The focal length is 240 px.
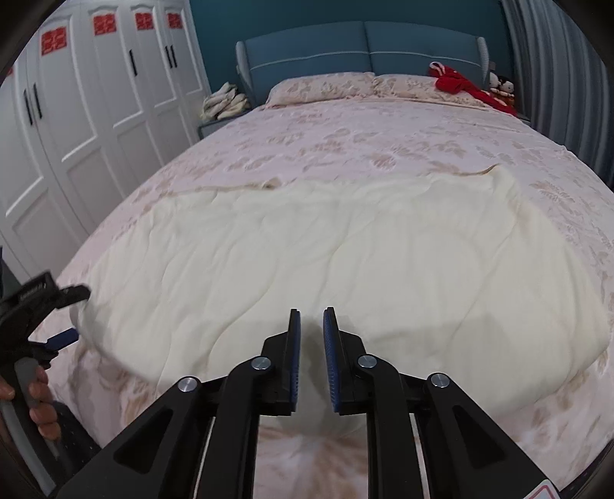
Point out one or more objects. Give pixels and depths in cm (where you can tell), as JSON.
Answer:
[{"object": "bed", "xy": [384, 154], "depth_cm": 43.7}, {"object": "cream garment", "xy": [326, 246]}, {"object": "blue headboard", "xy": [361, 46]}, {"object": "nightstand", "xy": [219, 124]}]

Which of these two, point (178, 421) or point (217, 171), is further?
point (217, 171)

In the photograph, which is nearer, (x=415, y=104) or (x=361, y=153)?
(x=361, y=153)

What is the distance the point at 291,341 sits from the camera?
9.0cm

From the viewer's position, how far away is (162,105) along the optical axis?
1.183m

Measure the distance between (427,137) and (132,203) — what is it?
0.799 meters

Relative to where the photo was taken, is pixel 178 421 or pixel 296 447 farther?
pixel 296 447

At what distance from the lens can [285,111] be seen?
106.0cm

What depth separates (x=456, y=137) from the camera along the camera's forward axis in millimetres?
503

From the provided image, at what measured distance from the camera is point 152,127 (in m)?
1.155

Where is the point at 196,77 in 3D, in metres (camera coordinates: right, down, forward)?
(-0.975, -1.569, 1.449)

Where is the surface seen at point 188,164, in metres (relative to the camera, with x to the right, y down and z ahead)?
(-0.370, -0.291, 0.631)

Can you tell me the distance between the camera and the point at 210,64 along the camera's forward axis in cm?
146.1

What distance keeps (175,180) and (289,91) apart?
1.020 metres

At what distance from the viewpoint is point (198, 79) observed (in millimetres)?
1484

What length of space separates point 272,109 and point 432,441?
149.3 centimetres

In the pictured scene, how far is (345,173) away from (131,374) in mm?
415

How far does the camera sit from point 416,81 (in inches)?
40.07
